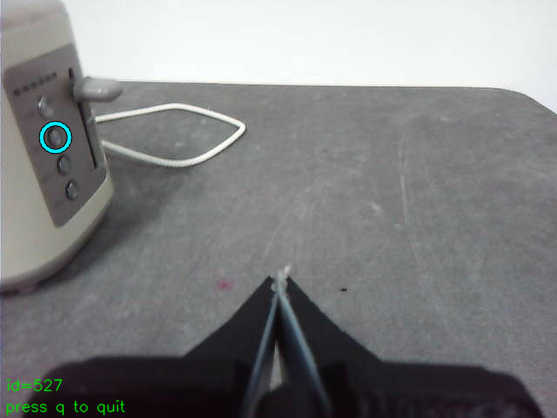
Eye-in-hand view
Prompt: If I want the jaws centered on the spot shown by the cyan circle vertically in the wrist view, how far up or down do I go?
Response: Up: 2.2 cm

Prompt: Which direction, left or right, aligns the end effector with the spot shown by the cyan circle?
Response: Left

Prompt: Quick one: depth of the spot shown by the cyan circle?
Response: ~26.0 cm

